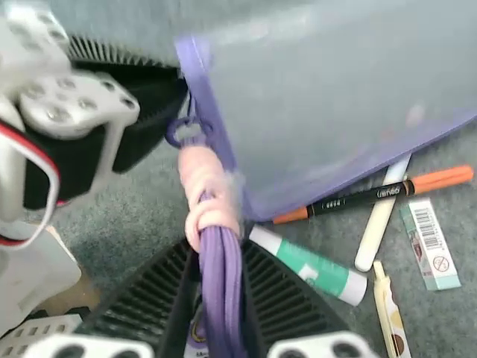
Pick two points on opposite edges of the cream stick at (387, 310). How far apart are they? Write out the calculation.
Physical span ≈ 1.3 cm
Edge pixels: (378, 313), (398, 307)
Span in the image = √((398 - 378)² + (313 - 307)²) = 21 px
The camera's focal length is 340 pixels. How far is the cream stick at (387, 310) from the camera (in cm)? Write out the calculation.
Depth = focal length × physical span / span in the image = 340 × 1.3 / 21 = 21.0 cm
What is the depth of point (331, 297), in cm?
23.1
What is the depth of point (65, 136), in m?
0.105
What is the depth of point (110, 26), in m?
0.323
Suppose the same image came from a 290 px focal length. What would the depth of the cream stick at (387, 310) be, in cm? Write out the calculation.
Depth = focal length × physical span / span in the image = 290 × 1.3 / 21 = 18.0 cm
